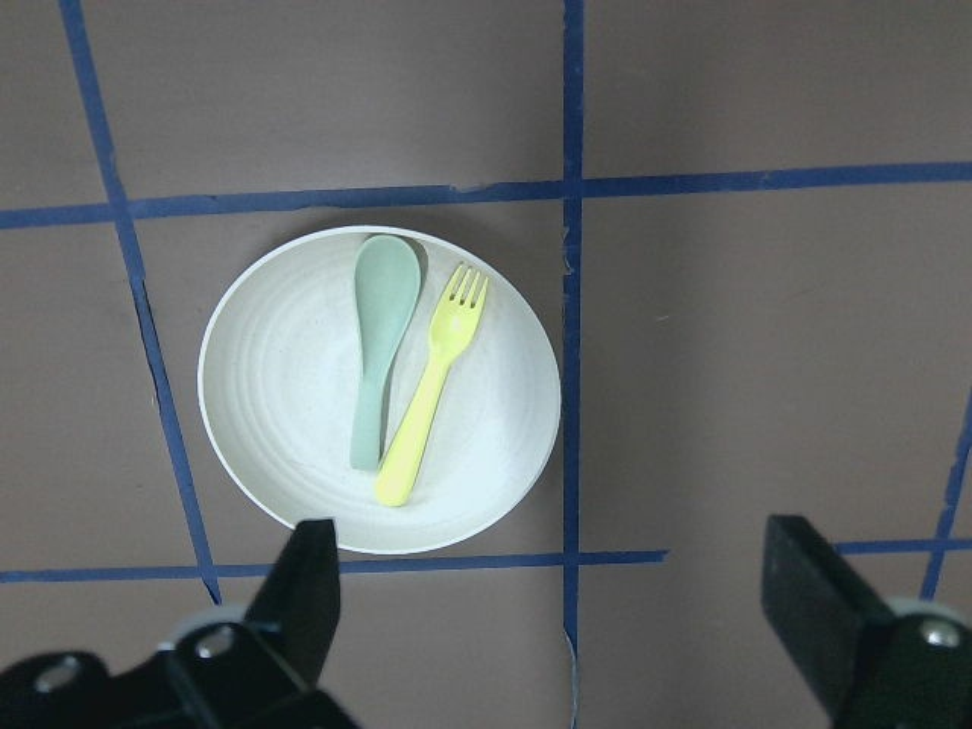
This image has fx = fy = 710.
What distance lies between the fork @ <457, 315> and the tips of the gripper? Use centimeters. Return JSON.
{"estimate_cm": 23.5}
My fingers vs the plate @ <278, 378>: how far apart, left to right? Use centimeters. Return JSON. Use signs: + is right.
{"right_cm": -14.2}
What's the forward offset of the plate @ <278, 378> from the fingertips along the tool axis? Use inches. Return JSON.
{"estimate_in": 9.6}
